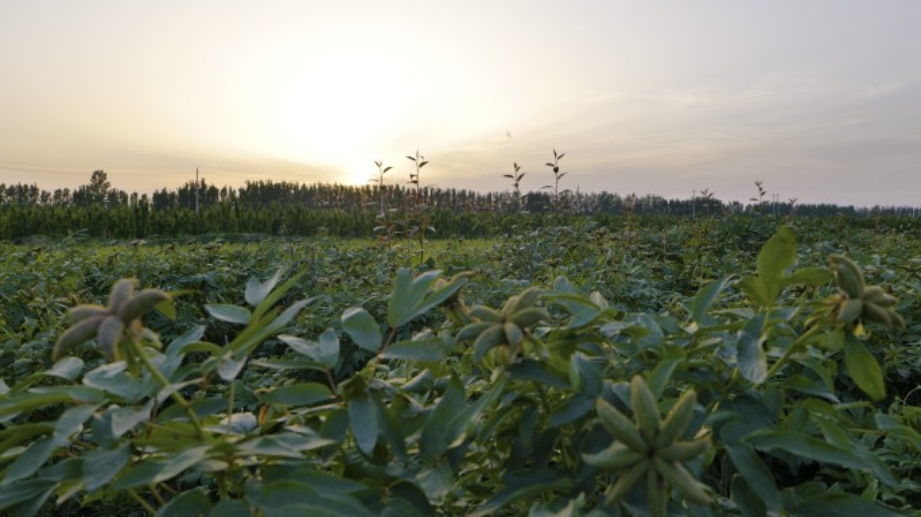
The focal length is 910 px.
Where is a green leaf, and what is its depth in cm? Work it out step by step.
Location: (813, 450)
Endpoints: (750, 436), (890, 473)
Apparent size = √((890 − 750)² + (473 − 436)²) = 145 px
Actual size ≈ 8.3 cm
Distance from the camera = focal length × actual size ÷ apparent size = 910 × 8.3 ÷ 145 = 52.1 cm
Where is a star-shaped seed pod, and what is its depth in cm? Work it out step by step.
Location: (109, 319)
Endpoints: (51, 353), (164, 291)
Apparent size = √((164 − 51)² + (353 − 291)²) = 129 px
Actual size ≈ 6.9 cm
Distance from the camera = focal length × actual size ÷ apparent size = 910 × 6.9 ÷ 129 = 48.7 cm
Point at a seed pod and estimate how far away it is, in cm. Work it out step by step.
Location: (644, 409)
Endpoints: (636, 376), (652, 443)
Apparent size = √((652 − 636)² + (443 − 376)²) = 69 px
Actual size ≈ 3.6 cm
Distance from the camera = focal length × actual size ÷ apparent size = 910 × 3.6 ÷ 69 = 47.5 cm
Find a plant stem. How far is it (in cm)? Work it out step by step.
Location: (166, 385)
Endpoints: (129, 339), (203, 436)
Apparent size = √((203 − 129)² + (436 − 339)²) = 122 px
Actual size ≈ 6.7 cm
Distance from the camera = focal length × actual size ÷ apparent size = 910 × 6.7 ÷ 122 = 50.0 cm
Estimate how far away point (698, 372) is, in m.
0.59
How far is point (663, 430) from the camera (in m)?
0.46
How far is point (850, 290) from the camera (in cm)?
51.6
